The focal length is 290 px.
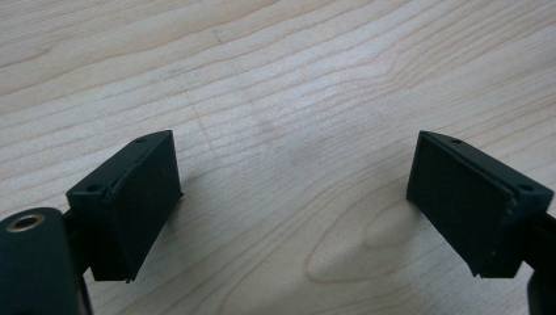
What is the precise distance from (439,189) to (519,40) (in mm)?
110

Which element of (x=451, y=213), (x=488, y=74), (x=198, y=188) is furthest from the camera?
(x=488, y=74)

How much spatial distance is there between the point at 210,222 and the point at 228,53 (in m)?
0.07

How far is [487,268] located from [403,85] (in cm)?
8.0

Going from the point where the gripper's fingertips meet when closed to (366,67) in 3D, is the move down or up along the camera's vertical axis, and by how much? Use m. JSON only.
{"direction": "up", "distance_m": 0.035}

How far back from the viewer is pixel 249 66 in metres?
0.12

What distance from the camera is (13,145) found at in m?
0.11

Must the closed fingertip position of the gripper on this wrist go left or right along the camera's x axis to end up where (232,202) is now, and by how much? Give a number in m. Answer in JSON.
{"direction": "left", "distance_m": 0.021}

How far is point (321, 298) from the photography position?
90 millimetres

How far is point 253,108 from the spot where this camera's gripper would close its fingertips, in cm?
2.3

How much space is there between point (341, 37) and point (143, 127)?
0.10 metres

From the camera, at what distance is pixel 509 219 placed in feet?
0.20

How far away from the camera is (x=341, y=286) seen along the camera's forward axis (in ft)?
0.30

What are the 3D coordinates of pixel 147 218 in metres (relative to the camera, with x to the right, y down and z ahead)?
(-0.034, 0.016, 0.073)

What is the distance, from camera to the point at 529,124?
0.12 m

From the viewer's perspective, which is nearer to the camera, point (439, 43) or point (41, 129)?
point (41, 129)

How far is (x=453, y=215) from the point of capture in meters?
0.08

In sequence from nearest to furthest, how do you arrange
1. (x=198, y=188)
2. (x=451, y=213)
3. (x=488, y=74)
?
(x=451, y=213) < (x=198, y=188) < (x=488, y=74)

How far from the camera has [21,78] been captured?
0.390ft

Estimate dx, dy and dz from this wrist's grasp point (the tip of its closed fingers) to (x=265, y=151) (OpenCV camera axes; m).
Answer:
(-0.010, 0.002, 0.001)

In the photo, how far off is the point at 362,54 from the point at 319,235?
0.274ft

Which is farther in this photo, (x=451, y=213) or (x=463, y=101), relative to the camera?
(x=463, y=101)

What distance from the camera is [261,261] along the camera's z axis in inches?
3.69

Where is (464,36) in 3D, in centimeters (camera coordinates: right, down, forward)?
(9.0, -5.8, 13.5)

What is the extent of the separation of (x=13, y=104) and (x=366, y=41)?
0.500 feet

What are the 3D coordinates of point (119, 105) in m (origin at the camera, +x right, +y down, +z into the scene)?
(-0.064, -0.021, 0.115)

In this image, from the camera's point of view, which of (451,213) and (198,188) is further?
(198,188)
